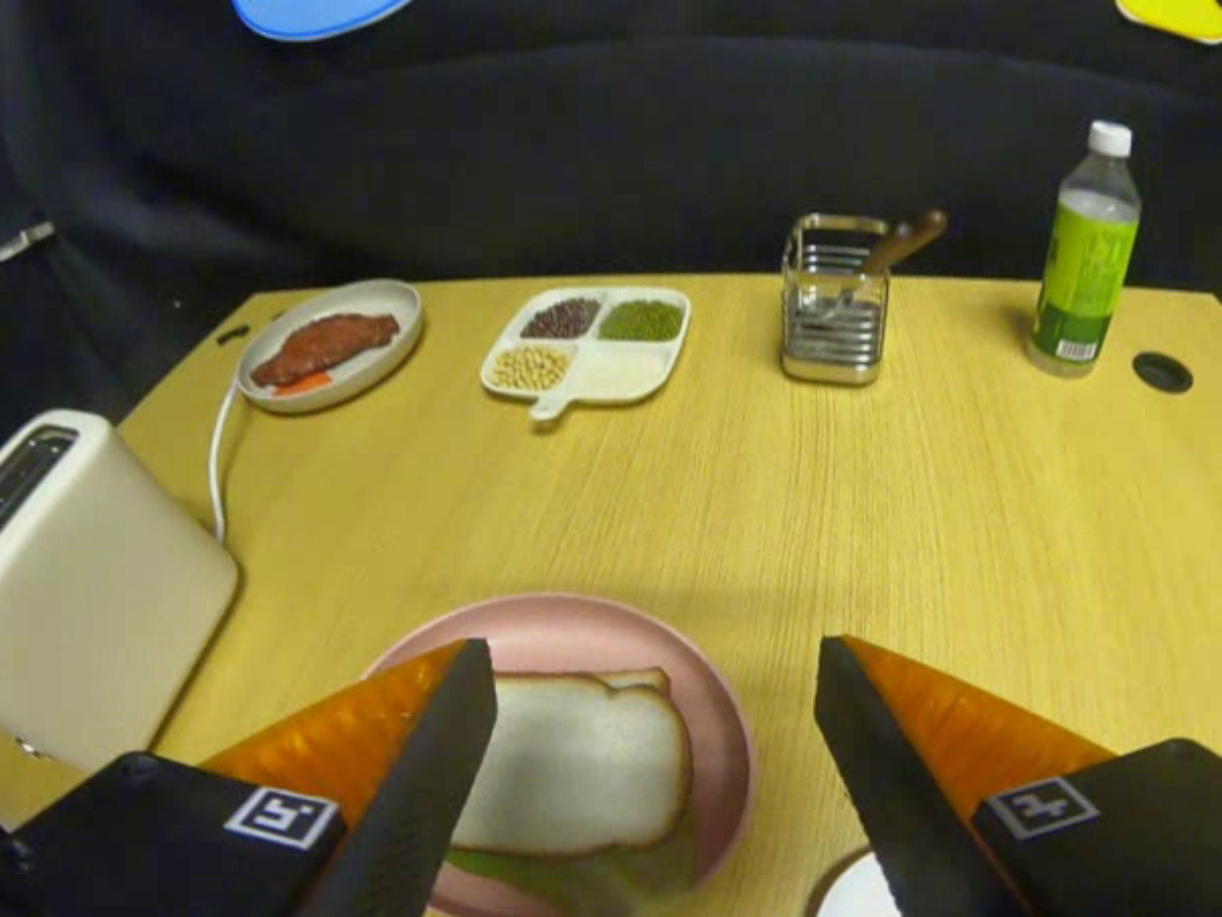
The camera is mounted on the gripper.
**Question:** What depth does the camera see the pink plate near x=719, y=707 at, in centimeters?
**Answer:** 26.7 cm

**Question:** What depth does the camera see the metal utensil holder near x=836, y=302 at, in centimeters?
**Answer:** 43.9 cm

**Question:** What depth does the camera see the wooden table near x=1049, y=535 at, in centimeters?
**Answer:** 32.8 cm

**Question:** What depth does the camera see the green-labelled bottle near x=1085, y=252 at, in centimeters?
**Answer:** 37.1 cm

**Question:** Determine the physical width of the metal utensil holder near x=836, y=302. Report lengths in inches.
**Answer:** 2.9 in

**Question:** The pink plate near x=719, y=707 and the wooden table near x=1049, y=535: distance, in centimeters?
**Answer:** 21.7 cm

